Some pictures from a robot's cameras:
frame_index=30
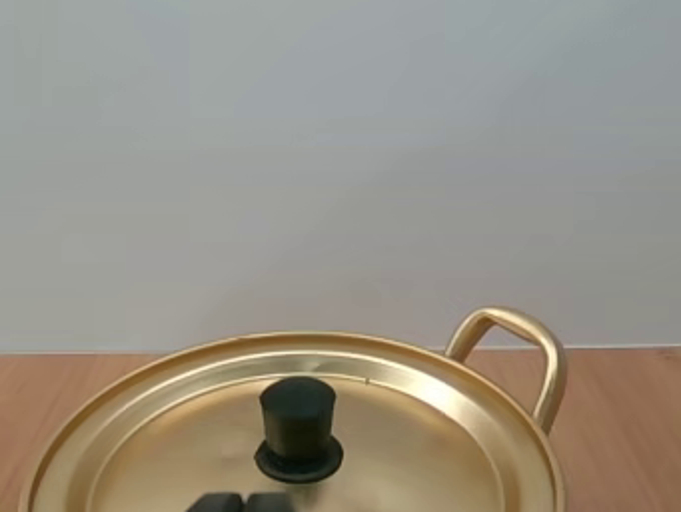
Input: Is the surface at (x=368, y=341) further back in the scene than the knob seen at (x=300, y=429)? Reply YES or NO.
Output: YES
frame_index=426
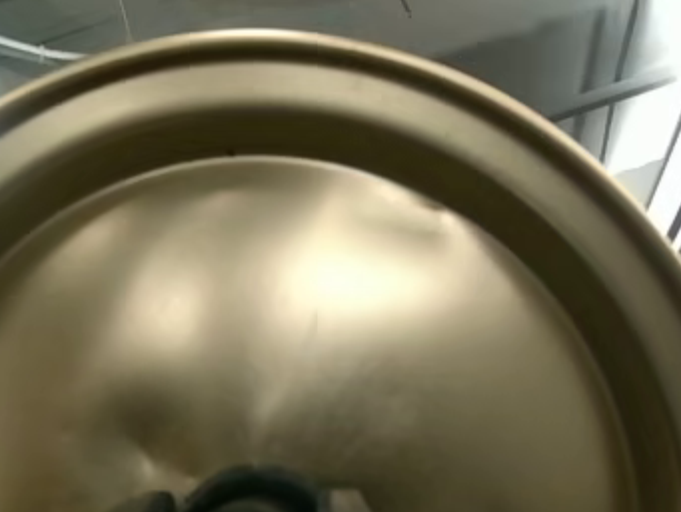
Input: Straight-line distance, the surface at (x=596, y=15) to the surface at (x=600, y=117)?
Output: About 41.8 centimetres.
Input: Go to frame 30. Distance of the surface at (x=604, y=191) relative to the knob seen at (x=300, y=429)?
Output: approx 24.7 centimetres
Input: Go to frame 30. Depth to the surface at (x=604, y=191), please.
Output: About 40.3 centimetres.
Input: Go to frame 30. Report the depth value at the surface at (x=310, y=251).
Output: Estimated at 41.4 centimetres.
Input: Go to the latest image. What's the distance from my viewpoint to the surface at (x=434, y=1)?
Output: The depth is 218.9 centimetres.
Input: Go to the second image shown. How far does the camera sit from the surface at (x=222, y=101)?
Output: Close to 15.6 centimetres.
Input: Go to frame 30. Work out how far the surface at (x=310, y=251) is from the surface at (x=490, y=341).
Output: I'd say 11.5 centimetres.
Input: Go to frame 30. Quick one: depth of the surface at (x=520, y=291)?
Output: Looks like 42.7 centimetres.
